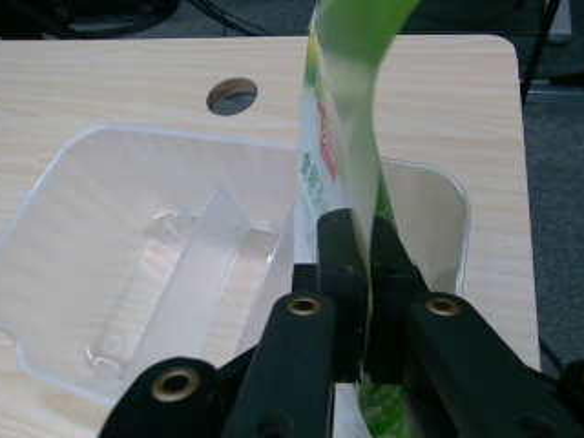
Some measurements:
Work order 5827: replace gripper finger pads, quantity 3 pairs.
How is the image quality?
Slightly soft and grainy
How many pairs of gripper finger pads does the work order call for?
The work order calls for 3 pairs of gripper finger pads.
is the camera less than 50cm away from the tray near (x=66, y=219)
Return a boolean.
True
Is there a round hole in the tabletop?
Yes, there is.
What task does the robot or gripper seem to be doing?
Moving a packet at a plastic bin
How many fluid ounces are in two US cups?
There are 16 US fluid ounces in two US cups.
